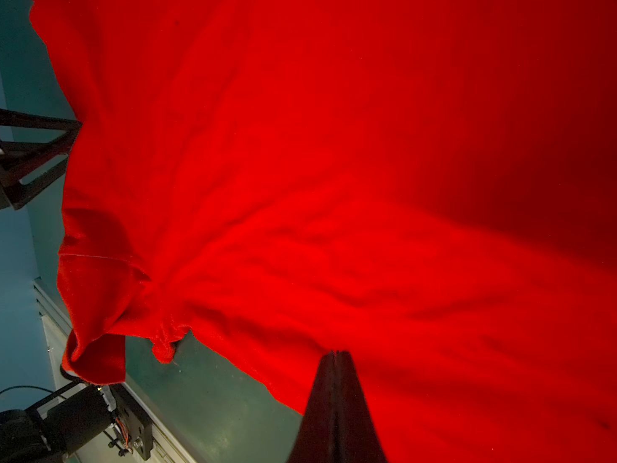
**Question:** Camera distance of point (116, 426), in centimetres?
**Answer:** 44.4 cm

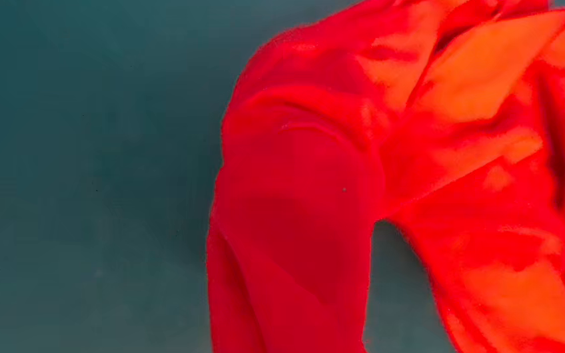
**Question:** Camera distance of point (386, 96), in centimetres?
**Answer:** 24.2 cm

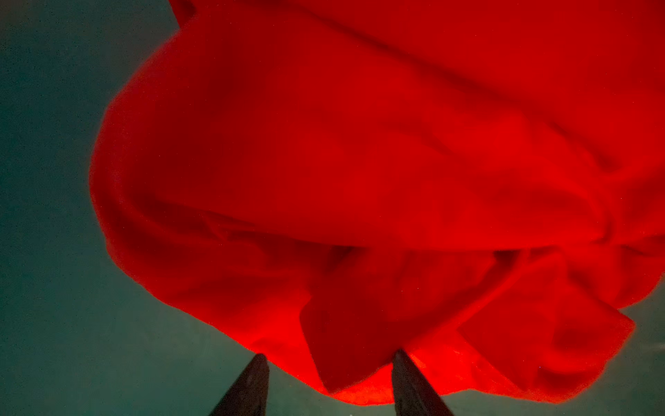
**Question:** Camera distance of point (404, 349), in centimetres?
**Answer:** 9.4 cm

